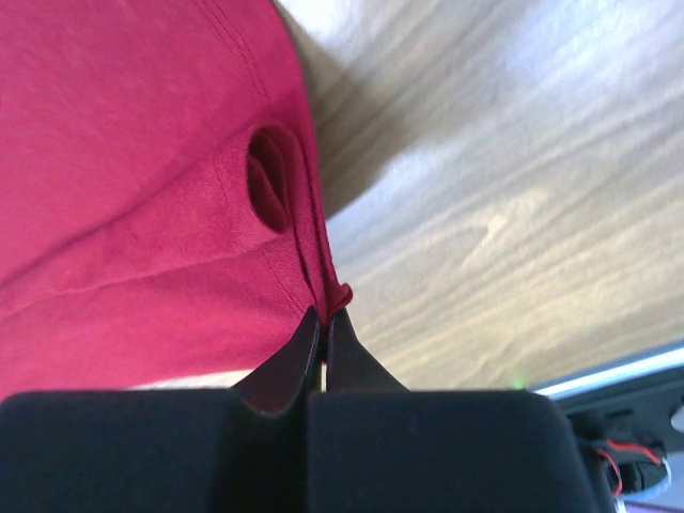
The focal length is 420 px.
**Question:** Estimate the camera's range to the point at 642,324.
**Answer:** 0.209 meters

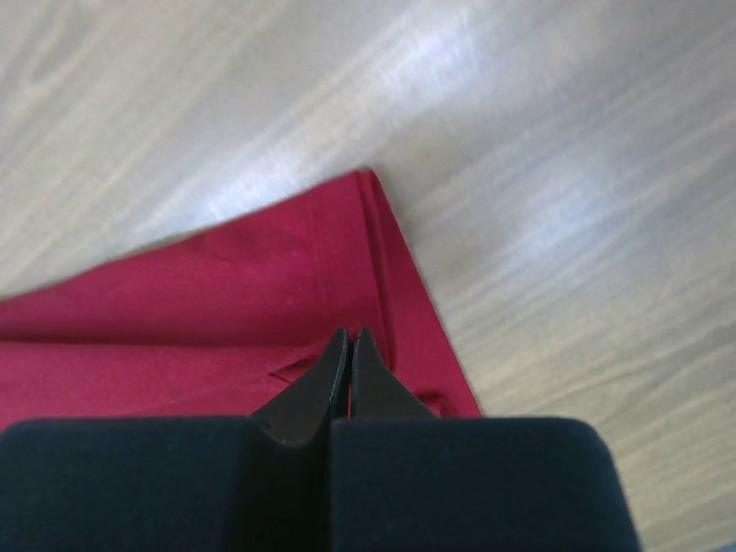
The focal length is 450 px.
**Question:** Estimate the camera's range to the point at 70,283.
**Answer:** 0.238 meters

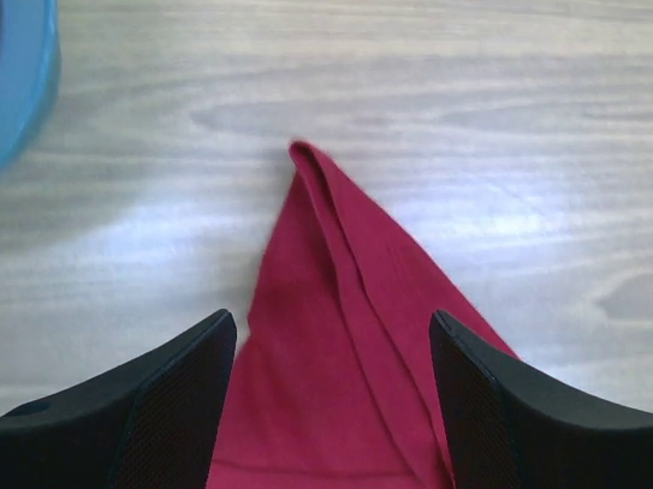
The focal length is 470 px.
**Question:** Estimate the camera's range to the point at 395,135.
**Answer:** 0.220 meters

